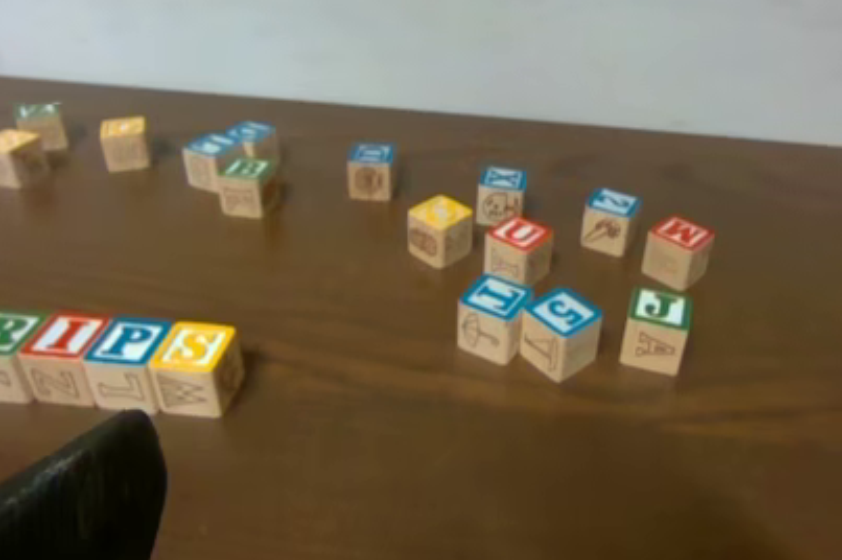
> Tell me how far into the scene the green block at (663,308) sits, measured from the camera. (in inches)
13.7 inches
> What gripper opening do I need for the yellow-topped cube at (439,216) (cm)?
3.9 centimetres
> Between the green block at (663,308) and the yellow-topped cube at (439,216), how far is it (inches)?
5.7 inches
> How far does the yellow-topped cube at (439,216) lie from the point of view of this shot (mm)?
415 millimetres
